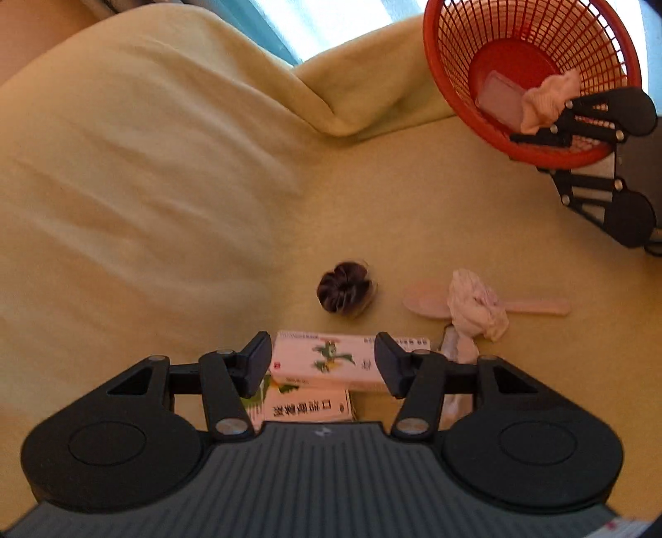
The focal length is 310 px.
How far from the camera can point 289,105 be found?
43.9 cm

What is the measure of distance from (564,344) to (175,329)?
12.87 inches

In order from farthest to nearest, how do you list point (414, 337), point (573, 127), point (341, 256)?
point (341, 256) > point (414, 337) > point (573, 127)

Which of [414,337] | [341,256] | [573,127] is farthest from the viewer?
[341,256]

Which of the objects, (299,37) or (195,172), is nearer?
(195,172)

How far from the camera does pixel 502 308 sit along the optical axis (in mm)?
237

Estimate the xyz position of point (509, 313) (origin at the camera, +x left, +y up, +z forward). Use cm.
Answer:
(-15.8, -3.5, 23.5)

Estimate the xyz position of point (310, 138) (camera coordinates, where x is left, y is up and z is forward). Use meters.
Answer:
(0.029, 0.219, 0.474)

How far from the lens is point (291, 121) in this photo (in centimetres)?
43.8

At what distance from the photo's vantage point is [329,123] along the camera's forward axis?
477 mm

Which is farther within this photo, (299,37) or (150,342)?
(299,37)

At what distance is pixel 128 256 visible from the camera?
21.8 centimetres

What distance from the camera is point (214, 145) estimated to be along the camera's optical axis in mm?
323

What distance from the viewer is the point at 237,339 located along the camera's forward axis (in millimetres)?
304

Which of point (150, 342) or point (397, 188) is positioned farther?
point (397, 188)

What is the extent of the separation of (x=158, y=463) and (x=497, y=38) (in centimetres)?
47.6

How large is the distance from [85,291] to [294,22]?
564 millimetres

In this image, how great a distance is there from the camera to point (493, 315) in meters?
0.234

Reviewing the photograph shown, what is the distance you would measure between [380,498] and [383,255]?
0.313 m

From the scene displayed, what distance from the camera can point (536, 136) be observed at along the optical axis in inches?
7.91

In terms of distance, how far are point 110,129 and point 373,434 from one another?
31.9cm

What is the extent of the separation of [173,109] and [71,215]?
0.169m

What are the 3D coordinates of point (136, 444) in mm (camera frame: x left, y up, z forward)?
(40, -36, 49)
